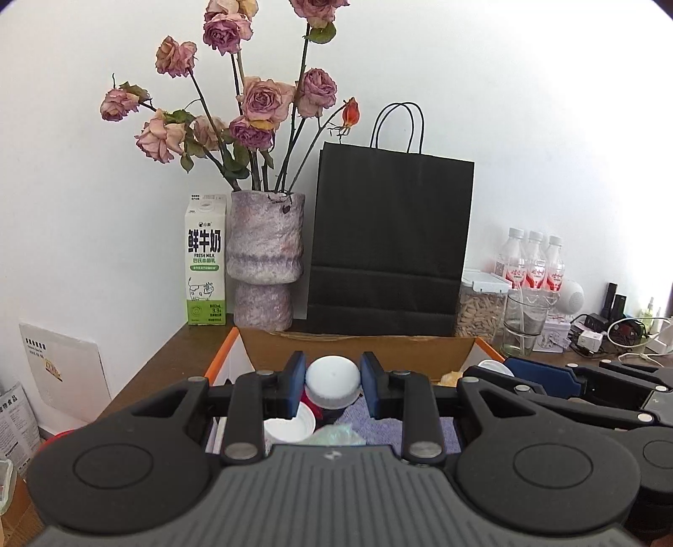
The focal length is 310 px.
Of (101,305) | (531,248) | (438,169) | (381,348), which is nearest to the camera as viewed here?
(381,348)

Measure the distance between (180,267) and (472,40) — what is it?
811 mm

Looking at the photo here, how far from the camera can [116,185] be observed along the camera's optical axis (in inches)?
21.95

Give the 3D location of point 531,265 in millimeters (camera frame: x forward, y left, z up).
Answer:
(569, -415, 34)

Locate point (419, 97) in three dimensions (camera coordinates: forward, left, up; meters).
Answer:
(0.526, -0.168, 0.363)

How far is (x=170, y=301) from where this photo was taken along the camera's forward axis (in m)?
0.627

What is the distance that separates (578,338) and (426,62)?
2.237ft

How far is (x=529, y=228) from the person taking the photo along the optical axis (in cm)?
59.3

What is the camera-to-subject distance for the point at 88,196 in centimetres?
55.9

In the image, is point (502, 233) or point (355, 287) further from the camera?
point (502, 233)

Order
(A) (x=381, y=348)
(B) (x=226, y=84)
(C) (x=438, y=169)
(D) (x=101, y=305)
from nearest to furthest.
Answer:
1. (A) (x=381, y=348)
2. (C) (x=438, y=169)
3. (B) (x=226, y=84)
4. (D) (x=101, y=305)

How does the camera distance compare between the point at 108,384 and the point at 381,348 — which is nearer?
the point at 381,348

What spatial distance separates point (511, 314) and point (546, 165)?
0.362 m

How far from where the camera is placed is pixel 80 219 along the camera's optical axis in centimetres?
57.1

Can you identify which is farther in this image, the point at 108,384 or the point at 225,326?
the point at 108,384

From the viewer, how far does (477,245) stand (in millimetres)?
604

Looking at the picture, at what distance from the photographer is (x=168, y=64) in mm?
328

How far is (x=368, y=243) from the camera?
1.619 ft

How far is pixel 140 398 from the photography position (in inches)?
12.18

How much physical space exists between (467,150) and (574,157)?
0.313 m

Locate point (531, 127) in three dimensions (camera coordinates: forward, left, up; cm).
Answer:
(53.6, -44.0, 34.3)

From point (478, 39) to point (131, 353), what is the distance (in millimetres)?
1109

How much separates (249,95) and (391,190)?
0.260 m
